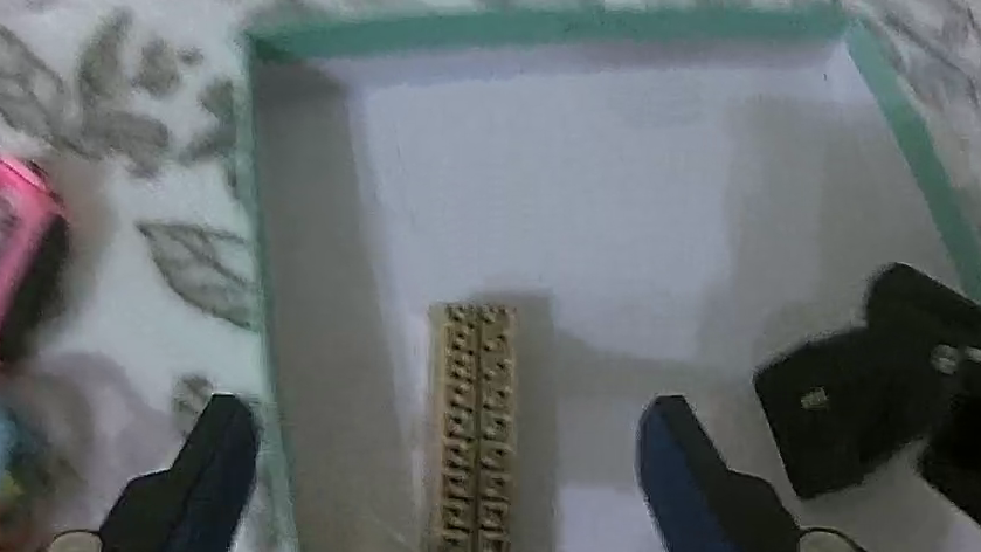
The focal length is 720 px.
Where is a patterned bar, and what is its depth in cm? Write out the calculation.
Position in the image: (476, 461)
Edges: (427, 465), (514, 467)
Size in pixels = sqrt((514 - 427)^2 + (467 - 465)^2) = 87 px
True size: about 2.1 cm
Depth = focal length * true size / size in pixels = 720 * 2.1 / 87 = 17.4 cm
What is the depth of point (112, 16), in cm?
22.7
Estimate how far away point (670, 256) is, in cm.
21.6
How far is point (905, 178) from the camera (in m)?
0.233
